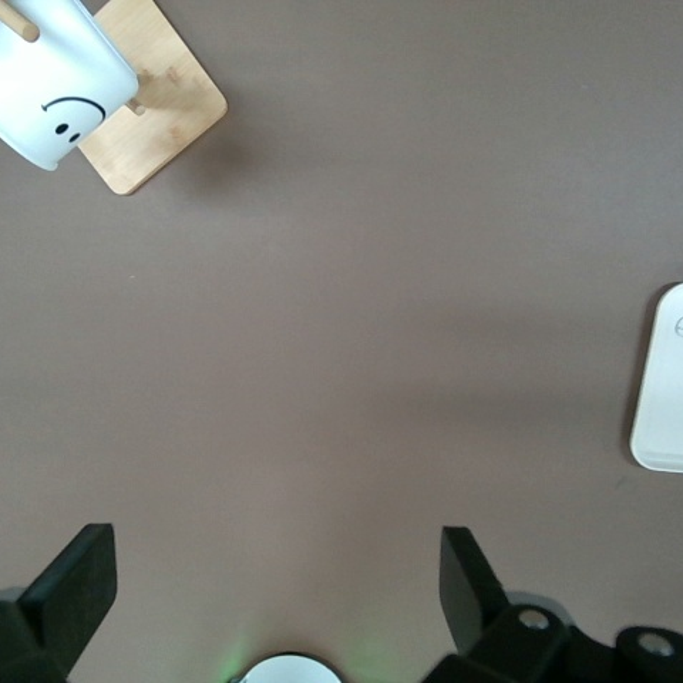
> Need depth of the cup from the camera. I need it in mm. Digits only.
333
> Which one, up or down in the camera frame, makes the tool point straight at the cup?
up
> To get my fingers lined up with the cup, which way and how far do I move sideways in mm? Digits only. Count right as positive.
-153
